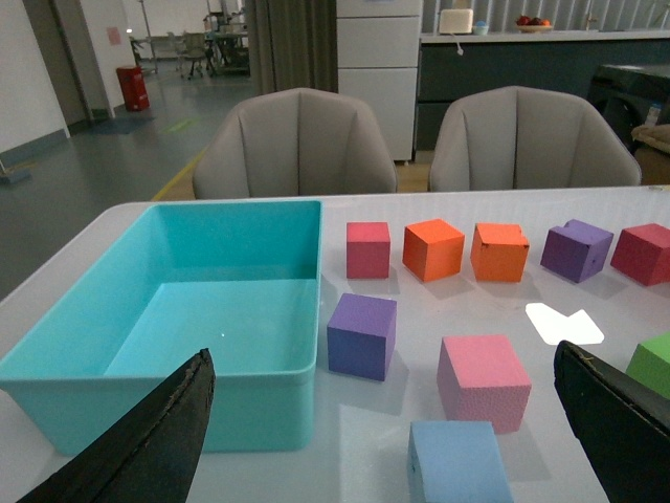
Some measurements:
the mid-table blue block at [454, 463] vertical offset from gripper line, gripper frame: down by 18.7 cm
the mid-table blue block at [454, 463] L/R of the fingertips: right
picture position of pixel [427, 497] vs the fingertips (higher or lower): lower
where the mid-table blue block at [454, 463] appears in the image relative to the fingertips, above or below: below
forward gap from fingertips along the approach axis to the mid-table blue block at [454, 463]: 9.3 cm
